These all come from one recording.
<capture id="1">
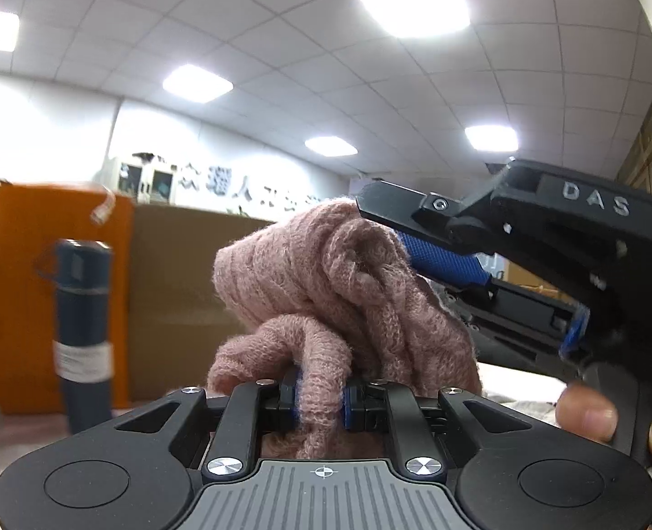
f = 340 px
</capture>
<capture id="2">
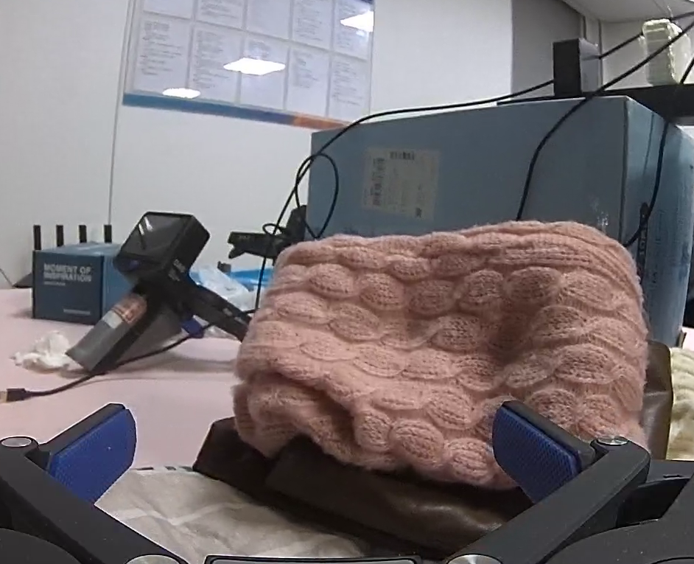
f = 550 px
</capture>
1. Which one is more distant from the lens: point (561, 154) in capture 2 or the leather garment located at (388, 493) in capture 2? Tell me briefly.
Probably point (561, 154) in capture 2.
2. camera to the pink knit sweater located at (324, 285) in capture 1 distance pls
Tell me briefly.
134 millimeters or so.
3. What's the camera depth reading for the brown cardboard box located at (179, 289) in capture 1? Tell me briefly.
Roughly 433 millimeters.
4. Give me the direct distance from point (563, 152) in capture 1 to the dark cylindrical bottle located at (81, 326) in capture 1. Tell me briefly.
roughly 4614 millimeters
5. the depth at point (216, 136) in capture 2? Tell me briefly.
Approximately 2130 millimeters.
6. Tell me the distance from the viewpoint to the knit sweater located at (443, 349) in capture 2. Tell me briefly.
Around 278 millimeters.
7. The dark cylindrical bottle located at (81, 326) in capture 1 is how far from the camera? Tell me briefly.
About 271 millimeters from the camera.
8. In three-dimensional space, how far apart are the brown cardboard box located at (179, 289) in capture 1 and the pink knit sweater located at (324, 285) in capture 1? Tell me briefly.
Around 360 millimeters, point to point.
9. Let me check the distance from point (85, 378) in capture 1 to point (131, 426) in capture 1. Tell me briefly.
roughly 291 millimeters
